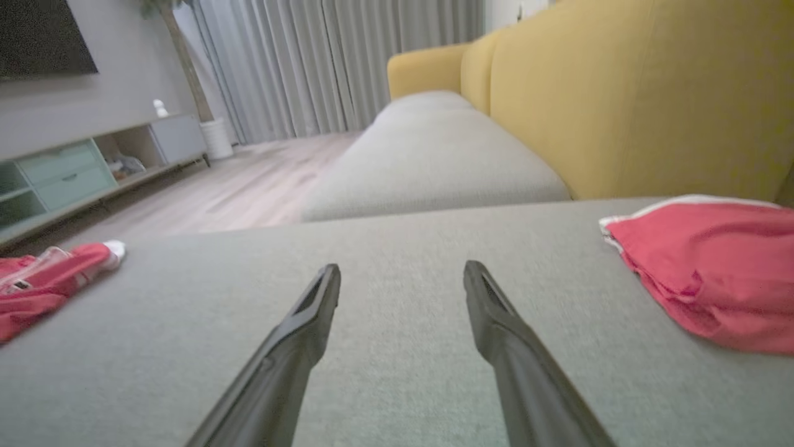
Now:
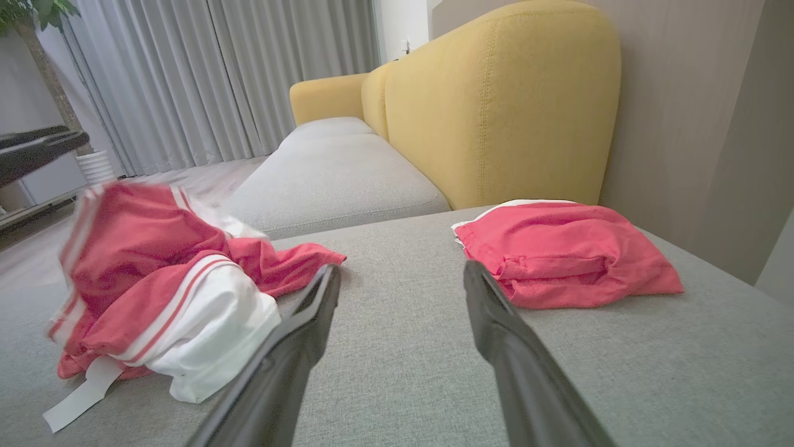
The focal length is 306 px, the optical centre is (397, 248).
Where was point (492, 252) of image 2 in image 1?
[670, 263]
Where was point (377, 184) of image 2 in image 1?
[486, 163]
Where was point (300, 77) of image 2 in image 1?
[398, 49]
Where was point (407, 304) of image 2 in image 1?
[554, 315]
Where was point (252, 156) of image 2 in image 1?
[346, 130]
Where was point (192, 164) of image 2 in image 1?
[293, 135]
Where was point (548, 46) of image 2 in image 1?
[741, 0]
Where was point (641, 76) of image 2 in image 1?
out of view
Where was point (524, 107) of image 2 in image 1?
[697, 77]
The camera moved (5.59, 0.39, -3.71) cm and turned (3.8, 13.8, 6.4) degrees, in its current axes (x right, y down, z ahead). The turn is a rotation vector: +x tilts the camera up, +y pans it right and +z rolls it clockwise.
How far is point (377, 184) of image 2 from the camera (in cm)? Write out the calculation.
Match in image 1: (486, 163)
Lens distortion: small
Without the rotation = (486, 163) rotated by (-3.8, -13.8, -6.4) degrees = (401, 182)
Disparity in x = 401 - 377 = 24 px
Pixels from centre = 401 - 397 = 4 px
Depth = (focal length * move right - pixels from centre * move ahead) / disparity = (306 * 5.59 - 4 * (-3.71)) / 24 = (1710.54 - (-14.84)) / 24 = 1725.38 / 24 = 71.9 cm
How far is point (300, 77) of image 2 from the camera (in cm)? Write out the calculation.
Match in image 1: (398, 49)
Lens distortion: small
Without the rotation = (398, 49) rotated by (-3.8, -13.8, -6.4) degrees = (303, 75)
Disparity in x = 303 - 300 = 3 px, too small to triangulate
Estimated depth: about 324.8 cm
